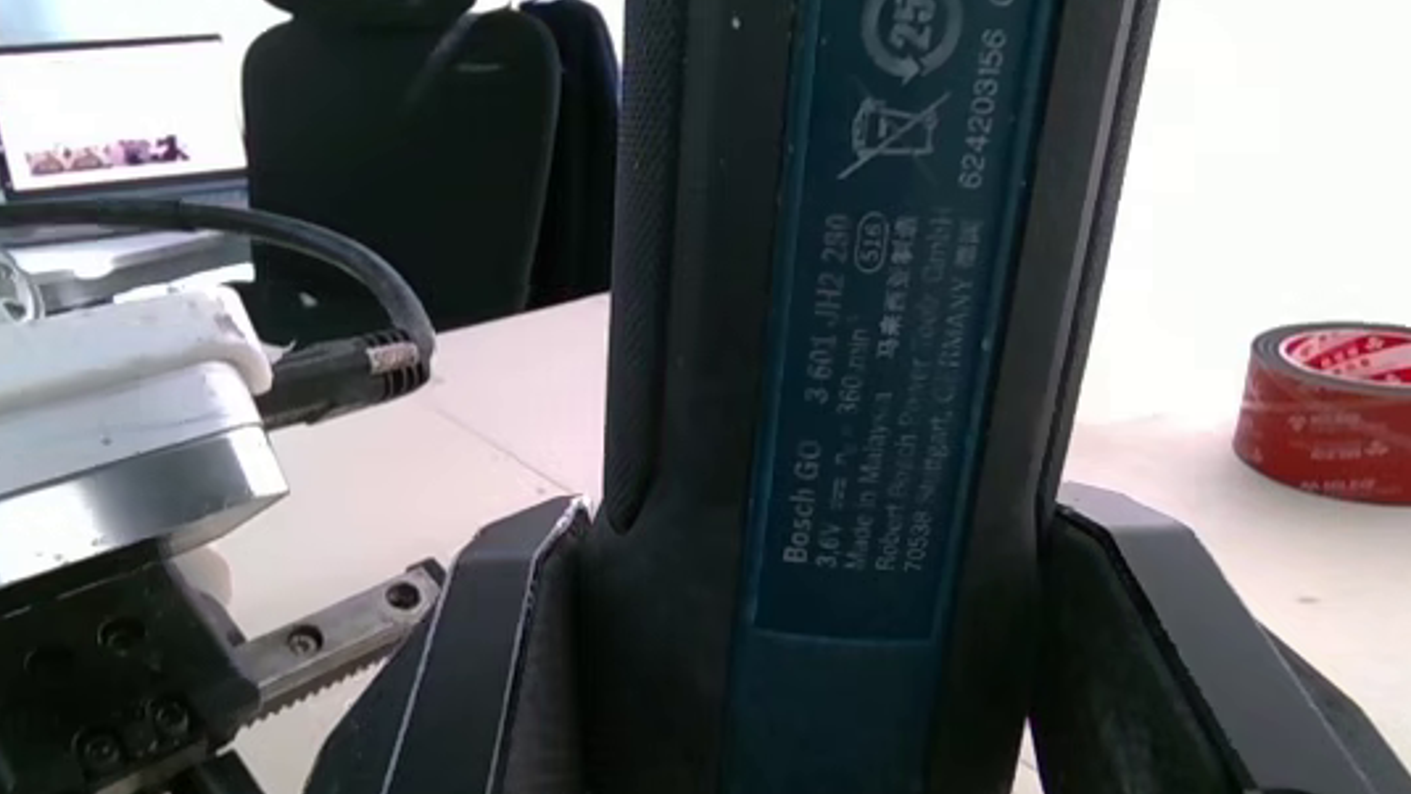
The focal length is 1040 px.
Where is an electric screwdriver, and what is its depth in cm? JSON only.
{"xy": [884, 59], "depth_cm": 6.2}
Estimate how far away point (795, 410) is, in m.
0.068
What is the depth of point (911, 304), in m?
0.066
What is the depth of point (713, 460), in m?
0.071
